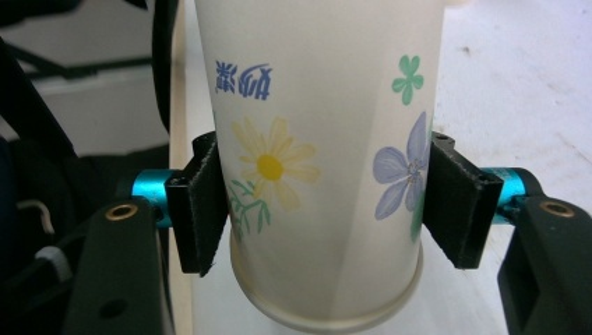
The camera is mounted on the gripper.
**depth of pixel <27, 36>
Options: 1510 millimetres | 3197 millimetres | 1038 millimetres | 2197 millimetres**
1510 millimetres

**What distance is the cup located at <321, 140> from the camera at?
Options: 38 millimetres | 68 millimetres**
68 millimetres

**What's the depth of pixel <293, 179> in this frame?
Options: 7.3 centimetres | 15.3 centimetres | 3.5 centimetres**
7.3 centimetres

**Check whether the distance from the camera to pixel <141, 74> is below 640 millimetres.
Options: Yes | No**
No

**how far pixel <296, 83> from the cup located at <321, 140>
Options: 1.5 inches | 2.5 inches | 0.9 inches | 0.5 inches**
0.5 inches

